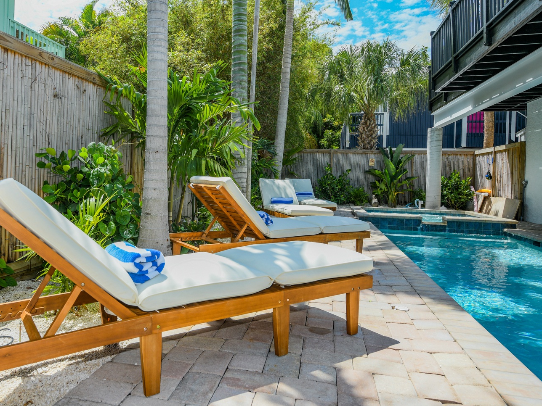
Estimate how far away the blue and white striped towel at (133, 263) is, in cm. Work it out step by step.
Opposite edges: (118, 241), (151, 278)
Real size ≈ 25.5 cm
Size in pixels = sqrt((151 - 118)^2 + (278 - 241)^2) = 50 px
Focal length ≈ 380 px
Distance from the camera = focal length * real size / size in pixels = 380 * 25.5 / 50 = 193.8 cm
